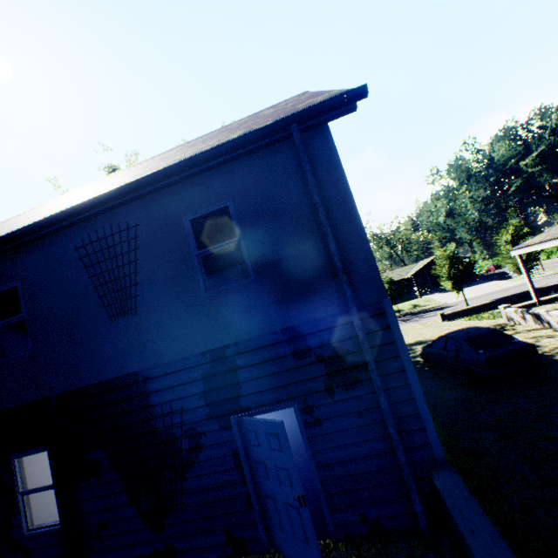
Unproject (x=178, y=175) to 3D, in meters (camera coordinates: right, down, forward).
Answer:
(-1.87, -1.92, 5.19)

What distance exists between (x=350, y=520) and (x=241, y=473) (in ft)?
6.29

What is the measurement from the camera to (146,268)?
18.0 feet

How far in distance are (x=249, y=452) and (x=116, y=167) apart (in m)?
21.2

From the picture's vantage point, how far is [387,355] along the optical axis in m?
4.55

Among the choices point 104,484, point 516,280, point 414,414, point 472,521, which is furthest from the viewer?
point 516,280

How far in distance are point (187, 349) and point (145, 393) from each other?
121 cm

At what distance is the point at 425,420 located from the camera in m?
4.37

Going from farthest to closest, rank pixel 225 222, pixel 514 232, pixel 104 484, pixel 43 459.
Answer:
pixel 514 232 → pixel 225 222 → pixel 43 459 → pixel 104 484

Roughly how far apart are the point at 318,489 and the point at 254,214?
481 cm

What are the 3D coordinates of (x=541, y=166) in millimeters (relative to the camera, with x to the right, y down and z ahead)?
(65718, -28227, 69750)

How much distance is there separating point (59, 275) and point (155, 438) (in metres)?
3.88

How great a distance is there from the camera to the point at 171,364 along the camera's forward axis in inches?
207

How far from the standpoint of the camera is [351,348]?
4.66 metres

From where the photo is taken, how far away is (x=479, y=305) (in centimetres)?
2612

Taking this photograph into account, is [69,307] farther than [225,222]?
No

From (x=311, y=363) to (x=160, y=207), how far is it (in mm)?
4137

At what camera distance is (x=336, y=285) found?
4.78 m

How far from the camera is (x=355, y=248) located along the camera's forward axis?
15.6ft

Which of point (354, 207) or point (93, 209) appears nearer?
point (354, 207)

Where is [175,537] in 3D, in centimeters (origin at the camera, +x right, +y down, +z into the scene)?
(-186, 464, 501)

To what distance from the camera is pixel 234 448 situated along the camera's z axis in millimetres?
4922

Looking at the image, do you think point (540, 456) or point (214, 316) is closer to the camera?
point (214, 316)
